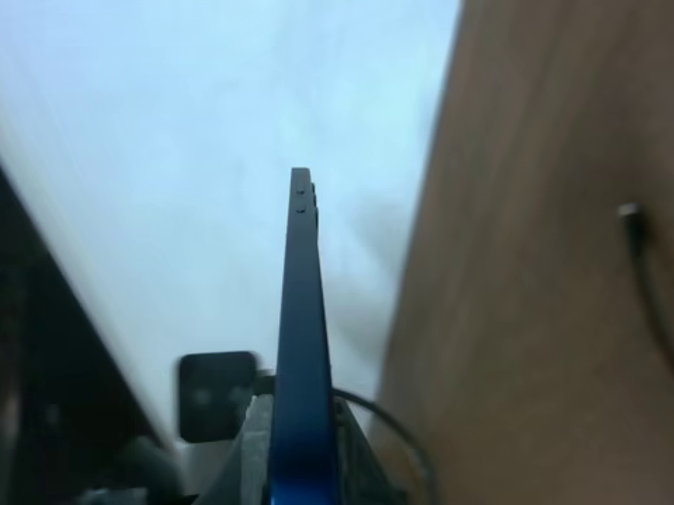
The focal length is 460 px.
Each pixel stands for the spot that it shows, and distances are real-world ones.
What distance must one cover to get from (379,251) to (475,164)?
19.2 cm

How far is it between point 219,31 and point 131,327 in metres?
0.340

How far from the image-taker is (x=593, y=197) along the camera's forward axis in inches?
11.90

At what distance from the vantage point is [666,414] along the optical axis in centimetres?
28.9

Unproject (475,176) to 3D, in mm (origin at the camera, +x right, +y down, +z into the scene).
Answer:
(124, -69, 416)

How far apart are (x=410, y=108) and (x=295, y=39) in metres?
0.137

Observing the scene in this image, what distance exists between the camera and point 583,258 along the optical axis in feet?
1.055

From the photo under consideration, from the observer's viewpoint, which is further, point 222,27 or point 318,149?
point 318,149

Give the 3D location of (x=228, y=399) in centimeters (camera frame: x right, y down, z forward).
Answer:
(-5.5, 7.4, 22.6)

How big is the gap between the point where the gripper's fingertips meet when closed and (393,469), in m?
0.845

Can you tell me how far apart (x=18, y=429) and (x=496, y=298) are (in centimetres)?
275.4

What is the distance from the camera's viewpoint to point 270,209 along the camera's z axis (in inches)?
18.10

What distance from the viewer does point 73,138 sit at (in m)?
0.337

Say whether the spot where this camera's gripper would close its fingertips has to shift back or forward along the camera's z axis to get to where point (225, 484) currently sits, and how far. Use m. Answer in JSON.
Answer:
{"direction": "back", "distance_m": 0.037}

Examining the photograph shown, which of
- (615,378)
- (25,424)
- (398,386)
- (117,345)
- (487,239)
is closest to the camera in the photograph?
(615,378)

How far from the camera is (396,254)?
589mm

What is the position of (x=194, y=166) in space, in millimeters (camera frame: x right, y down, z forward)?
(-125, -76, 393)

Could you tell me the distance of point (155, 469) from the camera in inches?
10.61

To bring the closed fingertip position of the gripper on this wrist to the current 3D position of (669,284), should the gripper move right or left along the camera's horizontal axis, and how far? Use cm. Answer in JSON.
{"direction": "right", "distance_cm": 19.4}

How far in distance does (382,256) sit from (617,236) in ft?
1.026

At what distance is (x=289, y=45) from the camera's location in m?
0.351

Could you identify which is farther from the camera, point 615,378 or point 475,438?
point 475,438

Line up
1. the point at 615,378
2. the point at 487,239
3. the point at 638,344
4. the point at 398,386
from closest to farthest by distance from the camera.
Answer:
1. the point at 638,344
2. the point at 615,378
3. the point at 487,239
4. the point at 398,386

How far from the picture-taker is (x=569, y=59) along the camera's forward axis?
29.4cm

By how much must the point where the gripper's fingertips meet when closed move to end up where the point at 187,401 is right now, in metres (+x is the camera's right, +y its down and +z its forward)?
(-0.068, 0.039, 0.126)

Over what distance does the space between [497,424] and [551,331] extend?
15.8 cm
